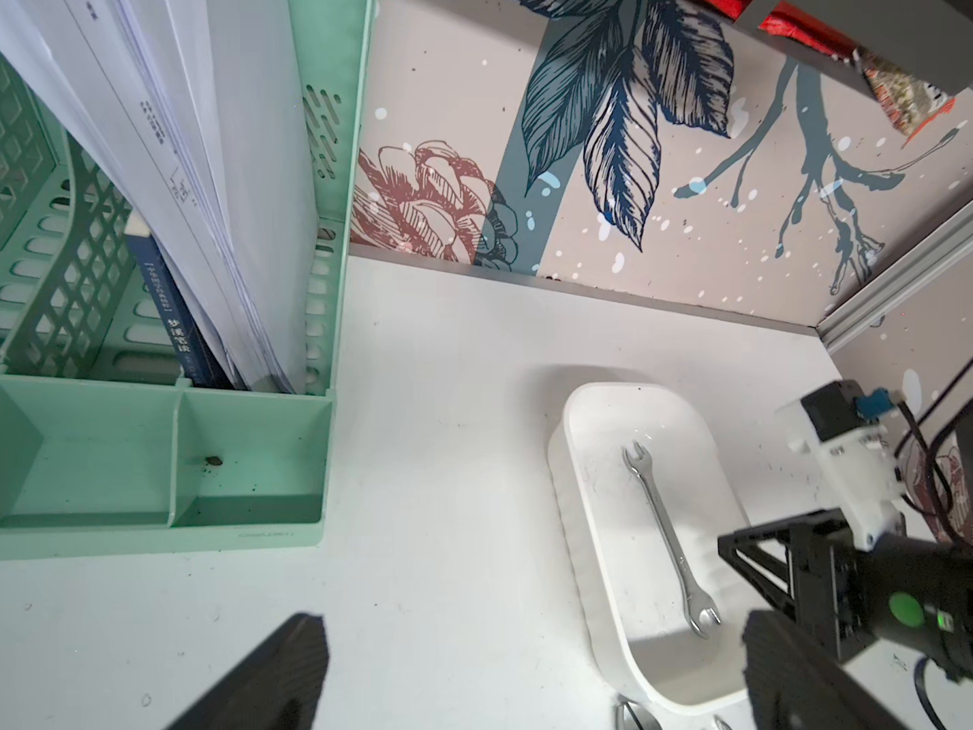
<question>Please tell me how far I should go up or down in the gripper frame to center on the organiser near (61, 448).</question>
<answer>3 inches down</answer>
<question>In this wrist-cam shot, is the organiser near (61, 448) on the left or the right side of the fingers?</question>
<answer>left</answer>
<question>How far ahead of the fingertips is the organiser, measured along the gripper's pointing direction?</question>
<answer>7 inches</answer>
